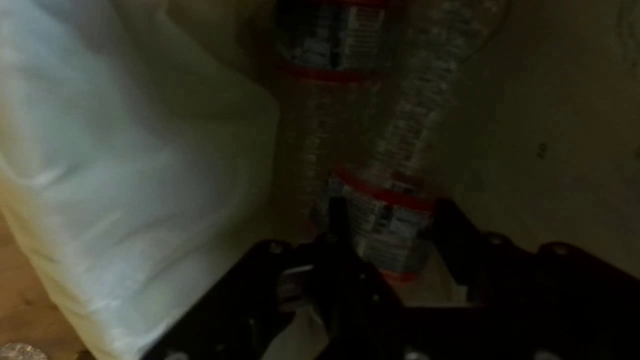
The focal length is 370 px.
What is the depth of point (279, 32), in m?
0.154
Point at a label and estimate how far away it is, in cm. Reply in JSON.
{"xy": [330, 29], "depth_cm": 14.7}
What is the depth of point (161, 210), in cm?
11.6
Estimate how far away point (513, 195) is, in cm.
18.2
